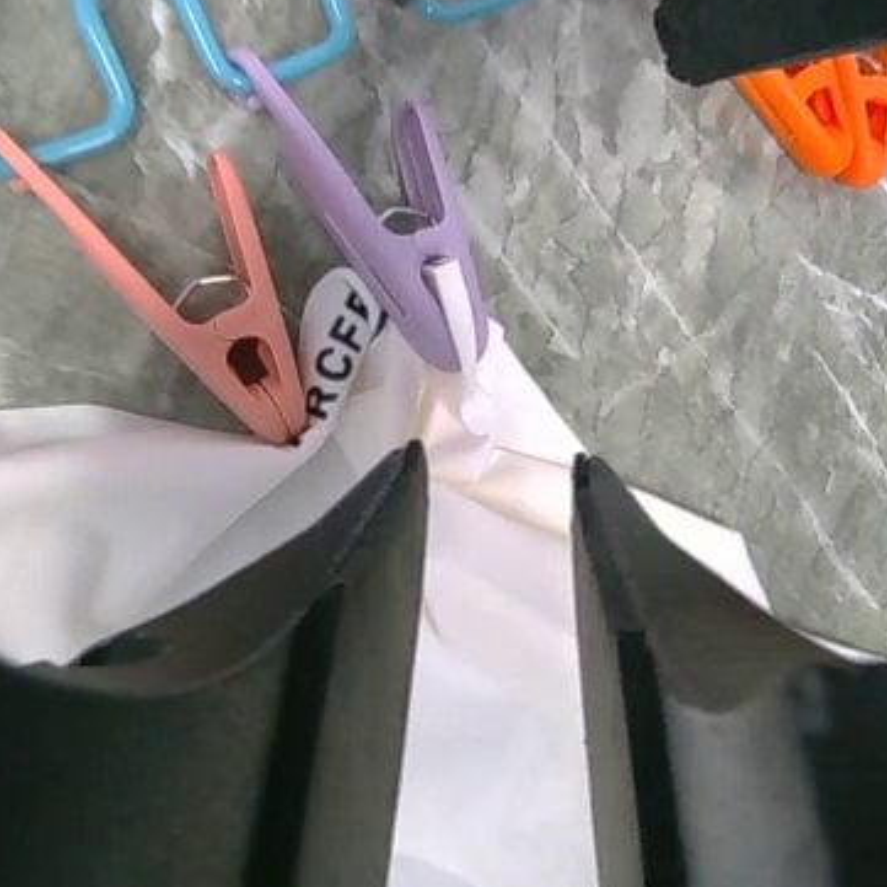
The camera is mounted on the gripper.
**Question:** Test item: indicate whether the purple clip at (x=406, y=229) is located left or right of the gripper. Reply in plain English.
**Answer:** From the hand's current position, the purple clip at (x=406, y=229) is to the left.

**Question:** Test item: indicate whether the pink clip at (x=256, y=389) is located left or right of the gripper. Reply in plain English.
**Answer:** From the hand's current position, the pink clip at (x=256, y=389) is to the left.

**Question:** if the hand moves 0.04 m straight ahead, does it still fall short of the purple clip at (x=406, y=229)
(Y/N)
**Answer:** Y.

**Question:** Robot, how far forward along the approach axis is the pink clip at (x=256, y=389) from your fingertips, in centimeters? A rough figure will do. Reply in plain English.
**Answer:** The pink clip at (x=256, y=389) lies ahead of the gripper tips, along the gripper axis, by 4 cm.

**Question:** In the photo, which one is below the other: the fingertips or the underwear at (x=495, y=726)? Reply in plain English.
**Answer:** The underwear at (x=495, y=726) appears below the fingertips in the photo.

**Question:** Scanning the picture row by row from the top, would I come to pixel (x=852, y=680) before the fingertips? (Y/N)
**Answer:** N.

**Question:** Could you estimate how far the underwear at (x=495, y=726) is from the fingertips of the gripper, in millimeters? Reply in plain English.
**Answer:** From the end effector fingertips to the underwear at (x=495, y=726) it is 97 mm.

